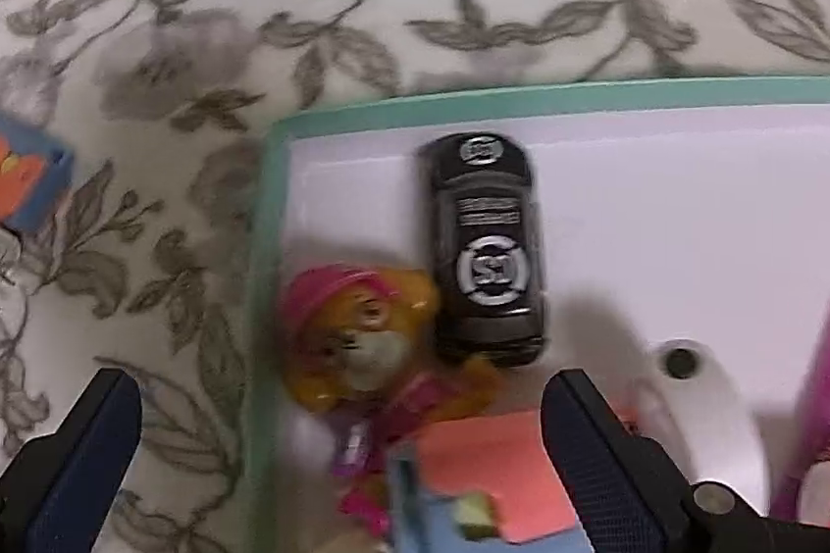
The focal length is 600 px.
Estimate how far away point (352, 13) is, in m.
0.236
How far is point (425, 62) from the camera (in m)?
0.220
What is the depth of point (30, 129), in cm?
23.2
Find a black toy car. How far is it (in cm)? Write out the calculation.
Location: (478, 174)
Edge pixels: (433, 252), (539, 246)
Size in pixels = sqrt((539 - 433)**2 + (252 - 246)**2) = 106 px
True size ~ 3.0 cm
Distance = focal length * true size / size in pixels = 600 * 3.0 / 106 = 17.0 cm
